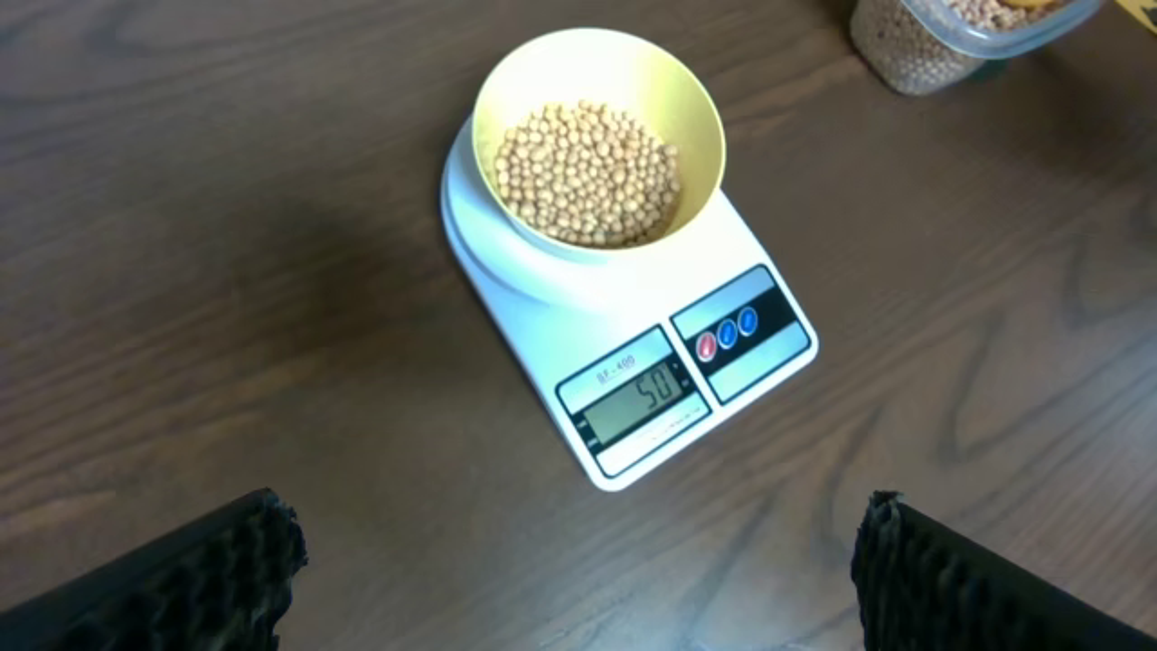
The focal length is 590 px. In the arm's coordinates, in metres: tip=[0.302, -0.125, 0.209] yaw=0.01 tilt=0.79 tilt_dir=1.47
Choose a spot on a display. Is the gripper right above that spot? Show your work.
Display: pixel (640, 398)
Going straight down, the gripper lands at: (528, 529)
Error right in the picture ≈ 0.054 m
Error up in the picture ≈ 0.064 m
Picture right, in the arm's axes = (cos(yaw), sin(yaw)) = (cos(0.01), sin(0.01)) = (1.000, 0.010)
Picture up, in the arm's axes = (-sin(yaw), cos(yaw)) = (-0.010, 1.000)
Move = error right × picture right + error up × picture up = 0.054 × (1.000, 0.010) + 0.064 × (-0.010, 1.000) = (0.053, 0.065) m
New position = tip + move = (0.302, -0.125) + (0.053, 0.065) = (0.355, -0.060) m
Length of the move = √(0.053² + 0.065²) = 0.084 m
Lined up (within 0.02 m)? 0.084 ≥ 0.02, so no
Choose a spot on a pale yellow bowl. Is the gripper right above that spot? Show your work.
Pale yellow bowl: pixel (581, 64)
Going straight down, the gripper lands at: (528, 529)
Error right in the picture ≈ 0.014 m
Error up in the picture ≈ 0.226 m
Picture right, in the arm's axes = (cos(yaw), sin(yaw)) = (cos(0.01), sin(0.01)) = (1.000, 0.010)
Picture up, in the arm's axes = (-sin(yaw), cos(yaw)) = (-0.010, 1.000)
Move = error right × picture right + error up × picture up = 0.014 × (1.000, 0.010) + 0.226 × (-0.010, 1.000) = (0.012, 0.226) m
New position = tip + move = (0.302, -0.125) + (0.012, 0.226) = (0.314, 0.101) m
Length of the move = √(0.012² + 0.226²) = 0.226 m
Lined up (within 0.02 m)? 0.226 ≥ 0.02, so no
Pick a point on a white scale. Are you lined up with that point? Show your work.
White scale: pixel (660, 335)
Going straight down, the gripper lands at: (528, 529)
Error right in the picture ≈ 0.065 m
Error up in the picture ≈ 0.098 m
Picture right, in the arm's axes = (cos(yaw), sin(yaw)) = (cos(0.01), sin(0.01)) = (1.000, 0.010)
Picture up, in the arm's axes = (-sin(yaw), cos(yaw)) = (-0.010, 1.000)
Move = error right × picture right + error up × picture up = 0.065 × (1.000, 0.010) + 0.098 × (-0.010, 1.000) = (0.064, 0.099) m
New position = tip + move = (0.302, -0.125) + (0.064, 0.099) = (0.366, -0.026) m
Length of the move = √(0.064² + 0.099²) = 0.118 m
Lined up (within 0.02 m)? 0.118 ≥ 0.02, so no
